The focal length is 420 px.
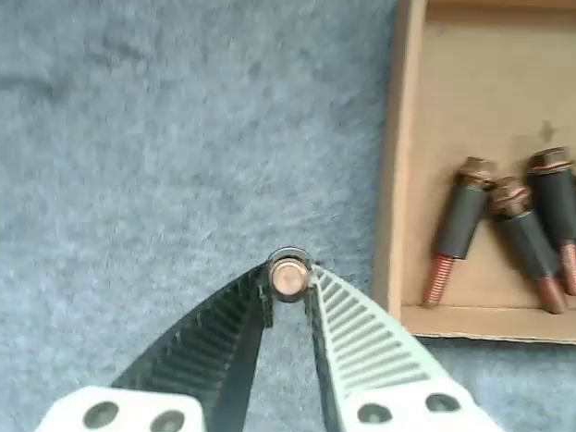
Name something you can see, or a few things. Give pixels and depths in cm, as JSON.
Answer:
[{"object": "grey carpet", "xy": [134, 132], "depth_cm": 21.2}]

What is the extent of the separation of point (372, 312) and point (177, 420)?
1.99 inches

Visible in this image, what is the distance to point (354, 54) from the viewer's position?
0.675 feet

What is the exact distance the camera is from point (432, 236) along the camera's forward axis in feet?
0.70

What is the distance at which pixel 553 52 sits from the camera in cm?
20.2

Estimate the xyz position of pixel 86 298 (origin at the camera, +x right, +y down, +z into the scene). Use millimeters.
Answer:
(-106, 43, 221)

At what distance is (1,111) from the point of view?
8.39 inches

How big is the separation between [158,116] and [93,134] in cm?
3.4

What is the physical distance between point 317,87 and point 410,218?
8.1 centimetres

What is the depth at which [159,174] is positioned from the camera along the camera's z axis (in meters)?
0.21

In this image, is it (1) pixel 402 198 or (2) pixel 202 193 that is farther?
(2) pixel 202 193

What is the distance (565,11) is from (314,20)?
0.399 feet

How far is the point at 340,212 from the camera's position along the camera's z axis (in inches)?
8.43

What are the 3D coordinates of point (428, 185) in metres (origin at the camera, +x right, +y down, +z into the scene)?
(0.071, -0.015, 0.211)

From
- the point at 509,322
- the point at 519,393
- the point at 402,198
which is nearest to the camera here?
the point at 402,198

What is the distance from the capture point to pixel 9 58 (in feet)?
0.69

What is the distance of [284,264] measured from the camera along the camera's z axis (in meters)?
0.12

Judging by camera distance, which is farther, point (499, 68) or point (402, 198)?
point (499, 68)
